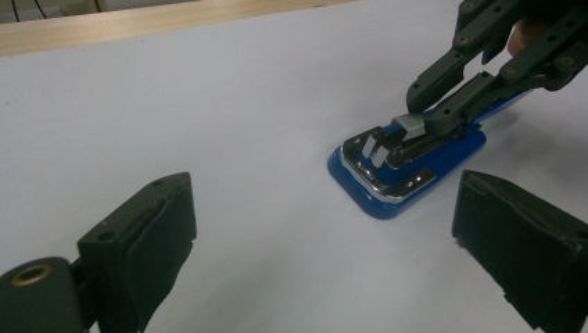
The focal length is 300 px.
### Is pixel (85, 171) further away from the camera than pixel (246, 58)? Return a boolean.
false

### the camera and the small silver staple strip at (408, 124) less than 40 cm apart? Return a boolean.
true

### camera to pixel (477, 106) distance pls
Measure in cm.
16.2 cm

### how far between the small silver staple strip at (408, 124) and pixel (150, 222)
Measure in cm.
15.0 cm

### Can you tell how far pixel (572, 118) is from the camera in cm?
30.0 cm

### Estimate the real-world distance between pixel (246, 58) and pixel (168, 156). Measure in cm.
13.1 cm

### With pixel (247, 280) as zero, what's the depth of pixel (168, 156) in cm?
4.3 cm

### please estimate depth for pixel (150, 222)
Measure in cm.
6.8 cm

